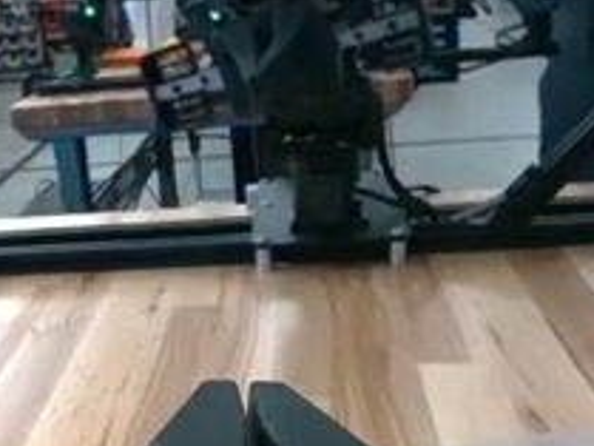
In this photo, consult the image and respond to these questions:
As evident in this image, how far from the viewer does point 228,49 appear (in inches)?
23.78

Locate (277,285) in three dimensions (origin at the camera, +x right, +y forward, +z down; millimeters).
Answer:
(-17, 699, 48)

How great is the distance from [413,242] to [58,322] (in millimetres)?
287

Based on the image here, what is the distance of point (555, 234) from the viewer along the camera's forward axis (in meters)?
0.754

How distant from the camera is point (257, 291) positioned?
68.7cm

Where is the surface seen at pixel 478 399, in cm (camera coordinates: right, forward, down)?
(9.7, 51.2, 9.6)

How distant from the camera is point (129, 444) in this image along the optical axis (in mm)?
476

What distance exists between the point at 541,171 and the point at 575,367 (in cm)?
23.7

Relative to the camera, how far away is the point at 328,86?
634 mm

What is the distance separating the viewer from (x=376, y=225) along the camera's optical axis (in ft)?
2.462

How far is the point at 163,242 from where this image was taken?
2.541 feet

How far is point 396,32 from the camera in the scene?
1.929 feet

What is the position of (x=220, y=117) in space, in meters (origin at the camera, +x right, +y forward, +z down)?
(-0.055, 0.642, -0.072)

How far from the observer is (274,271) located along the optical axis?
0.726 metres
